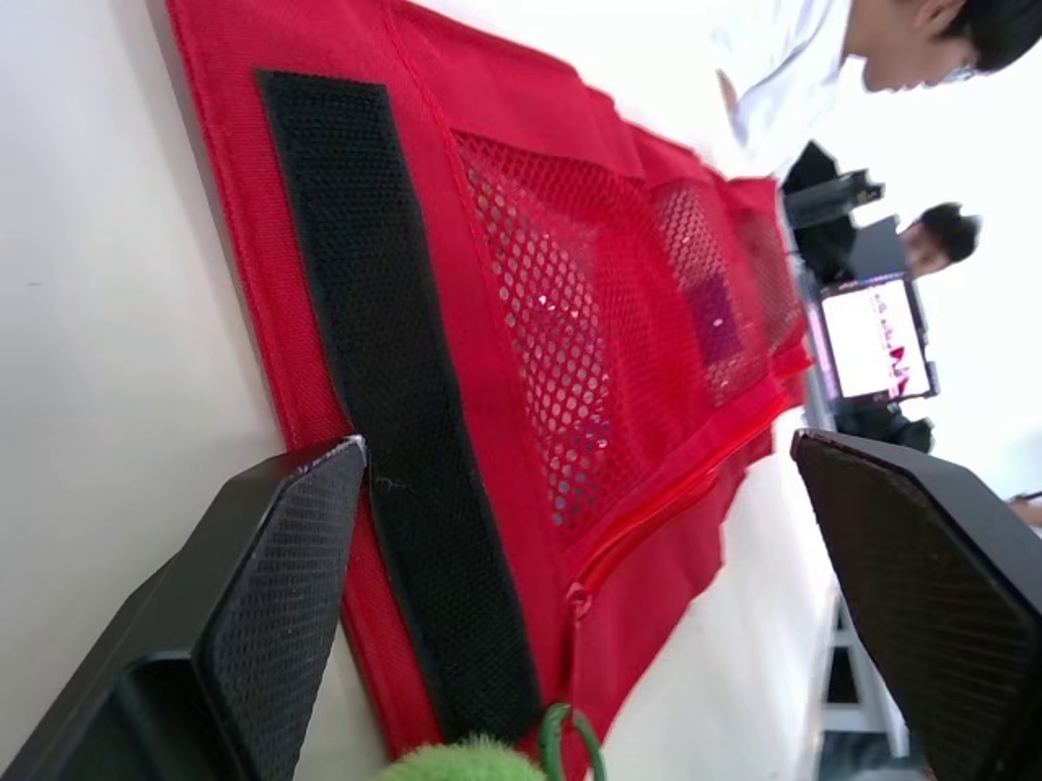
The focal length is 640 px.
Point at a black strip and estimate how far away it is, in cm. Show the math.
Position in the image: (381, 423)
Edges: (320, 78), (486, 732)
Apparent size = sqrt((486 - 320)**2 + (732 - 78)**2) = 675 px
Actual size ~ 11.5 cm
Distance from the camera = focal length * actual size / apparent size = 640 * 11.5 / 675 = 10.9 cm
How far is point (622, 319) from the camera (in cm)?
18.0
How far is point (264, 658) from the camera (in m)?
0.063
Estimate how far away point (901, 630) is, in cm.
7.3
